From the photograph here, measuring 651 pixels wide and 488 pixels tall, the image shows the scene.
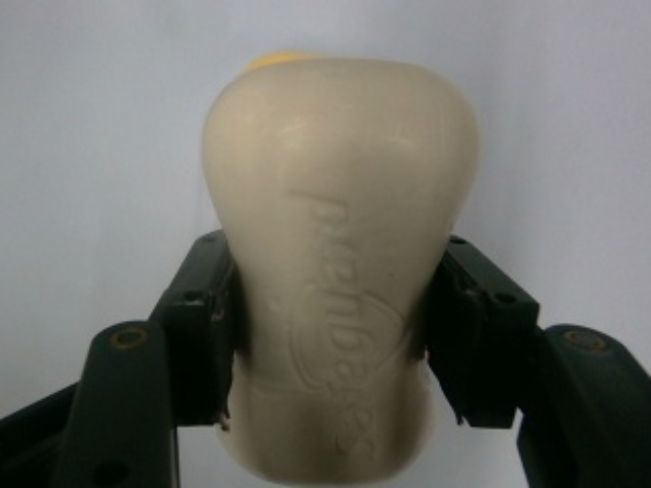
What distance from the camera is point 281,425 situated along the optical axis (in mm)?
82

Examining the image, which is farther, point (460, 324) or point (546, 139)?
point (546, 139)

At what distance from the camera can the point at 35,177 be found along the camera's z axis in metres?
0.189

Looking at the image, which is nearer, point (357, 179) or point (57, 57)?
point (357, 179)

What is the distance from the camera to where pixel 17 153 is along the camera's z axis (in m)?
0.186

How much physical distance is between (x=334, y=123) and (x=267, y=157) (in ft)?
0.036

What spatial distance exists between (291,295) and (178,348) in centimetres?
2.0

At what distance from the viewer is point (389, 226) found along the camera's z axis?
0.225ft

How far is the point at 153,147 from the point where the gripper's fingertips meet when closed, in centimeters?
12.7

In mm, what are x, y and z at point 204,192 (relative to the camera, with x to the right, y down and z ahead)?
(-58, -25, 205)

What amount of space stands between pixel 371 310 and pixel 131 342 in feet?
0.125

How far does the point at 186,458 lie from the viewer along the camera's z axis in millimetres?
215

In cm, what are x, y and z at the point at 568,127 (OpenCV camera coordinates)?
(12.4, -6.0, 23.8)

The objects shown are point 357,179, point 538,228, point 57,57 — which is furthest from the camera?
point 538,228

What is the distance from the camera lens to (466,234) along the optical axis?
0.767ft

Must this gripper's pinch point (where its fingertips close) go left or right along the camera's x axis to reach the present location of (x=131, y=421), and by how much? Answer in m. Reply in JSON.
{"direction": "left", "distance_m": 0.021}

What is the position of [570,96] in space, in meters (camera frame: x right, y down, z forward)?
(0.124, -0.075, 0.237)

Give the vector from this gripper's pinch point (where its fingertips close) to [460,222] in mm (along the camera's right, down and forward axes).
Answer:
(70, -19, 120)

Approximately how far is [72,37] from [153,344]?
18.5 cm

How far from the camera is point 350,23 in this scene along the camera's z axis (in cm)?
21.1

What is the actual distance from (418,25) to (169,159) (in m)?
0.135

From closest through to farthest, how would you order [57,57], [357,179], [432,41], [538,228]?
[357,179] < [57,57] < [432,41] < [538,228]

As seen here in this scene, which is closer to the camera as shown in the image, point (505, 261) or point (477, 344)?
point (477, 344)

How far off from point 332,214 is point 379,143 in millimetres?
12

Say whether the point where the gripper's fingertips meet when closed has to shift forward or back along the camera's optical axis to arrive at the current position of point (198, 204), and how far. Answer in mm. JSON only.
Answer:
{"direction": "forward", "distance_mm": 92}

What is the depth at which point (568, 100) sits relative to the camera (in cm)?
23.7

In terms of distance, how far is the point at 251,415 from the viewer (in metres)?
0.087
